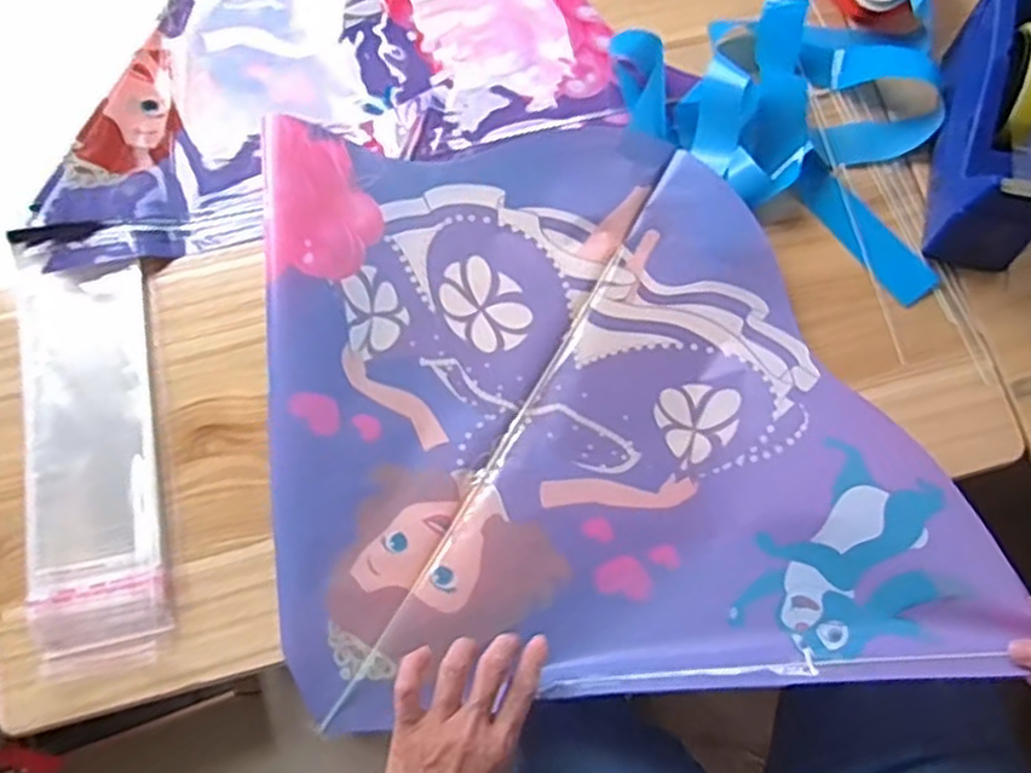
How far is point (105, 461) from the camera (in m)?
0.587
